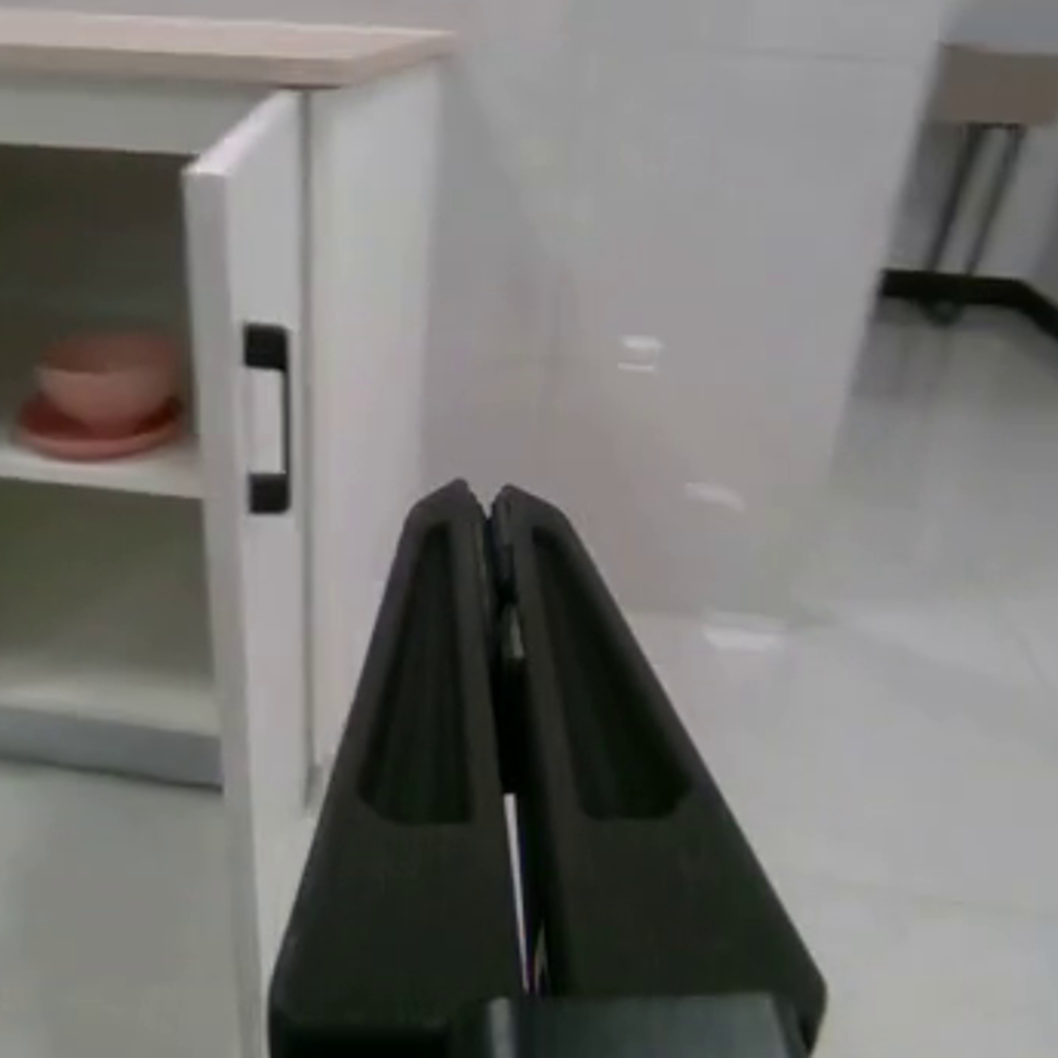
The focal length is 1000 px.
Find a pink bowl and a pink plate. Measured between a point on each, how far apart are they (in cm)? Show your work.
Pink bowl: pixel (109, 373), depth ~ 94.4 cm
Pink plate: pixel (56, 435), depth ~ 97.0 cm
Offset across the image ~ 8.1 cm
Depth offset = 97.0 - 94.4 = 2.6 cm
Straight-line distance = sqrt(offset across the image**2 + depth offset**2) = sqrt(8.1**2 + 2.6**2) = 8.5 cm
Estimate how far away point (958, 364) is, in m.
2.169
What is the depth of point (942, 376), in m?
2.124
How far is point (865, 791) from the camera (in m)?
1.150
